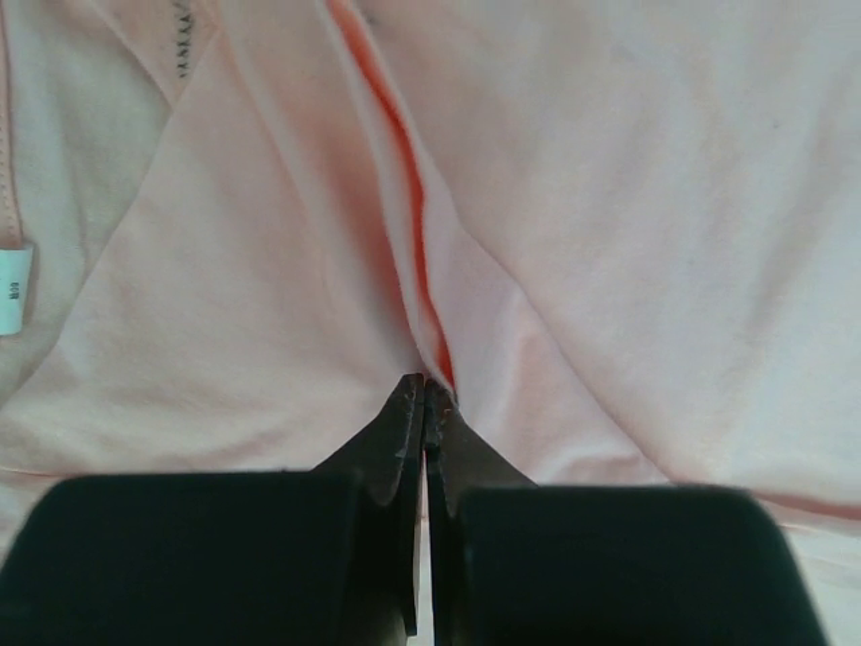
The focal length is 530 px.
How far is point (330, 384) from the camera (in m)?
0.161
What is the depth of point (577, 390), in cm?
17.4
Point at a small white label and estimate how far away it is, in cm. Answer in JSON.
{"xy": [16, 261], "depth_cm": 13.8}
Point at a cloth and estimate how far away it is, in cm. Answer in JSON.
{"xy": [579, 209], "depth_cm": 15.3}
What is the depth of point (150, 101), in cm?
12.9
